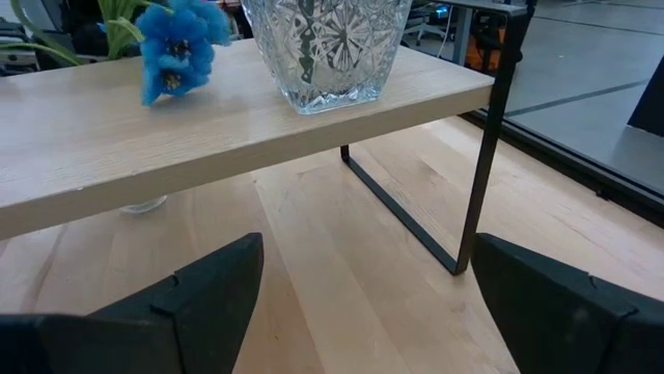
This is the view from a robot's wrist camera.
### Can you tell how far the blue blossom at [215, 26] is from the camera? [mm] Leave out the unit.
184

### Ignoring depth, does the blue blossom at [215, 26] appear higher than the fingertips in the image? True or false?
true

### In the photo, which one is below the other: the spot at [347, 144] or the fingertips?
the fingertips

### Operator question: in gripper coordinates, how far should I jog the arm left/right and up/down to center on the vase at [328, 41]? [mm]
left by 13, up by 63

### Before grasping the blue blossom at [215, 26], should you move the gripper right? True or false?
false

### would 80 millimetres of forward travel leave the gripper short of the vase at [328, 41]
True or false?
false

